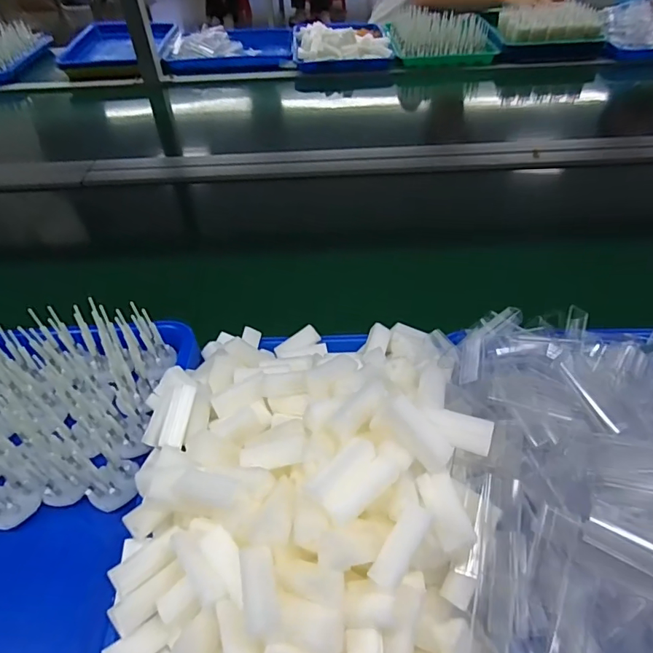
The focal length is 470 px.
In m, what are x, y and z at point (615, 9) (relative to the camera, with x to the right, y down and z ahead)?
(0.816, -0.895, 1.330)

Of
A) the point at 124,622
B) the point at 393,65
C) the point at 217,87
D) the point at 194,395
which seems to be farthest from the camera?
the point at 217,87

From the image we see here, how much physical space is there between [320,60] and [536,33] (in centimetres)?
53.8

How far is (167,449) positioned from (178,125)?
1216mm

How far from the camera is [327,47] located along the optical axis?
1186 mm

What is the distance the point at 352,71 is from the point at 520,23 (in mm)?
431

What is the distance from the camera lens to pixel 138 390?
405 mm

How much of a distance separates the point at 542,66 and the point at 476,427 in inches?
50.39

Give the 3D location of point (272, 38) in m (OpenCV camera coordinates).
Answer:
(-0.154, -0.829, 1.354)

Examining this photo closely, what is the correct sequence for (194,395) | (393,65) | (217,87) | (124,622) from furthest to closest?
1. (217,87)
2. (393,65)
3. (194,395)
4. (124,622)

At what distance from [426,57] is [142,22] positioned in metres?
0.685

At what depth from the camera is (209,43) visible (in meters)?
1.301

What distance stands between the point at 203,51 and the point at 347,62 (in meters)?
0.409

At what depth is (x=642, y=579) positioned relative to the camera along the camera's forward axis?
257mm

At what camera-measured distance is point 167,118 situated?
1.241m

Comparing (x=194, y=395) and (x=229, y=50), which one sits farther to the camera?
(x=229, y=50)

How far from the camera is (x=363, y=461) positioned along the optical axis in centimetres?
27.6

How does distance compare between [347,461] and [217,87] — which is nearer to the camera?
[347,461]

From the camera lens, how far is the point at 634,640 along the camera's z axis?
270mm

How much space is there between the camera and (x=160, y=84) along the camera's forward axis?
3.880 feet

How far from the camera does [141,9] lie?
1.078 m

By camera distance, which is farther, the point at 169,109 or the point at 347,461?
the point at 169,109

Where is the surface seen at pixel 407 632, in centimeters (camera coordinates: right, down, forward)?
(4.3, 16.1, 24.7)
